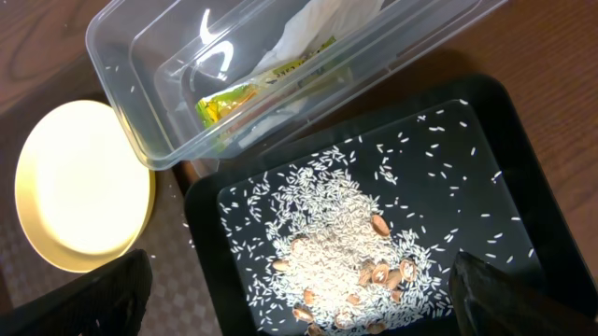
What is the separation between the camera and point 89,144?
13.55 inches

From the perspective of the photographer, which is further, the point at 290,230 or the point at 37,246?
the point at 37,246

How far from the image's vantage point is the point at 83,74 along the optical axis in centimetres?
35.2

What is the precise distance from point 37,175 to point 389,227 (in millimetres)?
398

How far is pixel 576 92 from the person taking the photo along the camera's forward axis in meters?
0.23

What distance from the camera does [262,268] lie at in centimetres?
28.8

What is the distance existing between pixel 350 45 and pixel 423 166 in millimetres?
129

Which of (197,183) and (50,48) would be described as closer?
(197,183)

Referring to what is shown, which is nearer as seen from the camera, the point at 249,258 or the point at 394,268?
the point at 394,268

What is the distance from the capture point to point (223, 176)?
0.965ft

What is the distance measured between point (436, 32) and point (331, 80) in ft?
0.32

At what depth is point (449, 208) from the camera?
0.807 ft

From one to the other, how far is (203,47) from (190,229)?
0.18 metres

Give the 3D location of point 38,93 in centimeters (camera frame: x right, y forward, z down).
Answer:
(-31.8, 37.1, -9.0)

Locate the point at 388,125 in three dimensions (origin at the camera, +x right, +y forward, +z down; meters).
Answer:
(0.079, 0.261, -0.035)

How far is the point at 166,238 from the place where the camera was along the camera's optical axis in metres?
0.32

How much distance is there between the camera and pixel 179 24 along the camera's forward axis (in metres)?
0.27
